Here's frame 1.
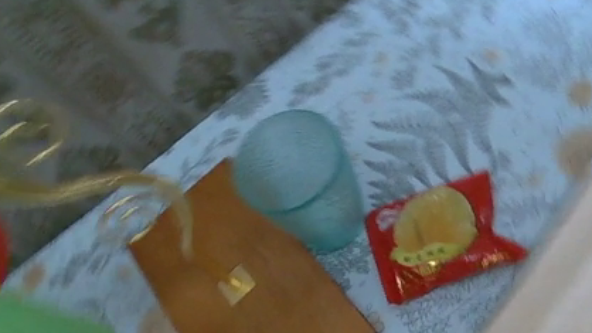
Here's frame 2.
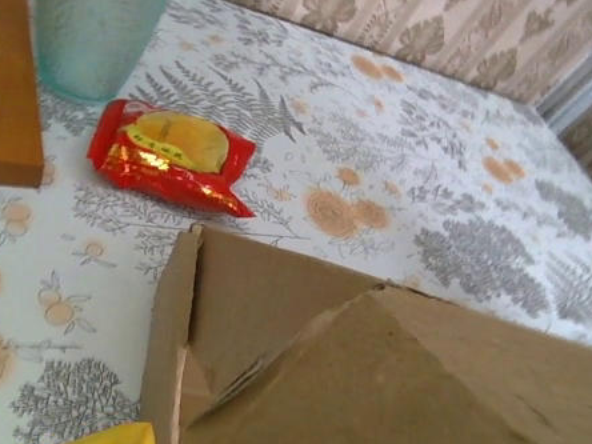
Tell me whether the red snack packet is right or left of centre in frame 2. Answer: Left.
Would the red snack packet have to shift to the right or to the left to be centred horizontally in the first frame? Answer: Left.
